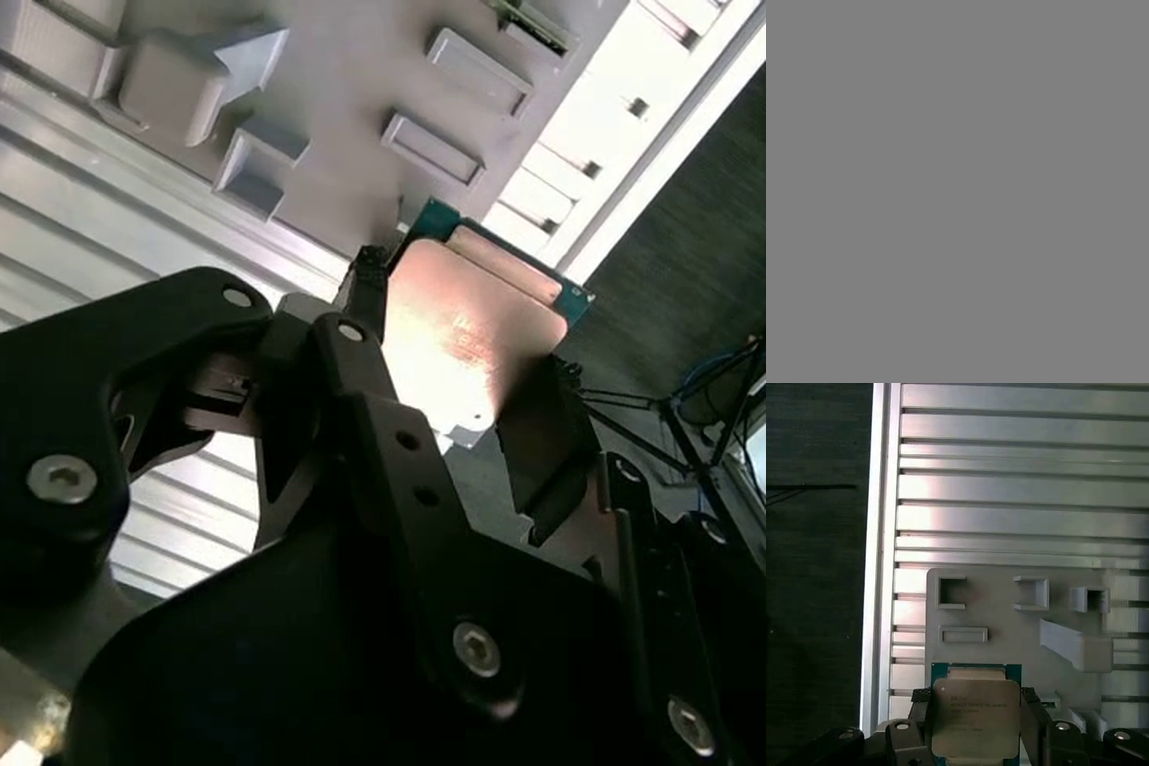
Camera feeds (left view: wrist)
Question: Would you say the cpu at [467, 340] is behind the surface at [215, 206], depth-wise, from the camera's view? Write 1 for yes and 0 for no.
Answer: 0

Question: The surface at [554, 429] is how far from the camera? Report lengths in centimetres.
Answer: The depth is 13 cm.

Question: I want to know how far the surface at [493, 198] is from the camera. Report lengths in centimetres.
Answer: Around 36 cm.

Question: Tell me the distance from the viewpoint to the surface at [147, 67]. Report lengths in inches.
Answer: Roughly 8 in.

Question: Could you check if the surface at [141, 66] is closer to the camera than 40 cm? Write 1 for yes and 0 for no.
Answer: 1

